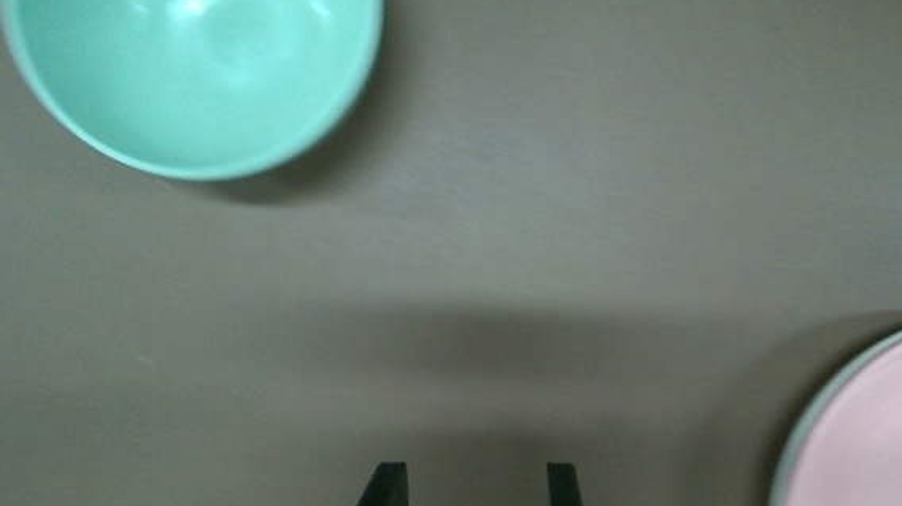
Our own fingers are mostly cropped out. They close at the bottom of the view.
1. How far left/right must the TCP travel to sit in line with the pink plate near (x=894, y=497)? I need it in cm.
19.2 to the right
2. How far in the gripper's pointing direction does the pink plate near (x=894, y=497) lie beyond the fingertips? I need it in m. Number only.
0.122
